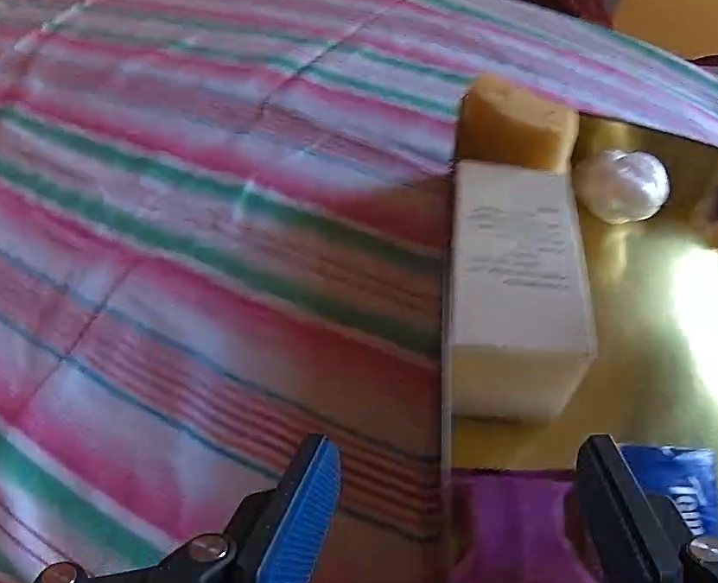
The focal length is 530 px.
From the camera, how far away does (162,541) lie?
0.568ft

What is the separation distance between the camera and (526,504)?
0.151 meters

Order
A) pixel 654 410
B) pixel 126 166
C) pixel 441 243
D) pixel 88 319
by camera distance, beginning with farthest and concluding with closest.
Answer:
1. pixel 126 166
2. pixel 441 243
3. pixel 88 319
4. pixel 654 410

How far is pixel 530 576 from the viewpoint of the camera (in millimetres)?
136

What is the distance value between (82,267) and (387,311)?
161 mm

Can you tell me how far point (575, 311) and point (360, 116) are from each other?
21.5 centimetres

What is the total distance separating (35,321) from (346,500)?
0.174m

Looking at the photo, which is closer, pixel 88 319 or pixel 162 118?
pixel 88 319

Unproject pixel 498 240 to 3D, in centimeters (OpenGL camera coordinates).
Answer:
(5.2, 1.9, -19.5)

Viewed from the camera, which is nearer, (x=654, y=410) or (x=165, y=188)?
(x=654, y=410)

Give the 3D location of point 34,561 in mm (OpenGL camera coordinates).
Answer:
(-135, -103, -162)

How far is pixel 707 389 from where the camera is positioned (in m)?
0.218

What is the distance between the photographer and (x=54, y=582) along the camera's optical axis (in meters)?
0.068

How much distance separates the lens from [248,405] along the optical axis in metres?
0.211

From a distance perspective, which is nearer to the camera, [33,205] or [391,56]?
[33,205]

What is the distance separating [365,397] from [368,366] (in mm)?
15

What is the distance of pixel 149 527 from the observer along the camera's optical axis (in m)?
0.176

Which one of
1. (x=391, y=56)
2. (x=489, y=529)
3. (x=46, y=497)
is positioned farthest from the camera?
(x=391, y=56)

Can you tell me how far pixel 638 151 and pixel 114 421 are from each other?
309 millimetres

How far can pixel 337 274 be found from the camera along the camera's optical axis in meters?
0.256

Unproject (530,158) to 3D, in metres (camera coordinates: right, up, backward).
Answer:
(0.078, 0.062, -0.231)

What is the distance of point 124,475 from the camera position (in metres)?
0.188

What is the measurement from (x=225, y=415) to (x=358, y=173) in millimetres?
159
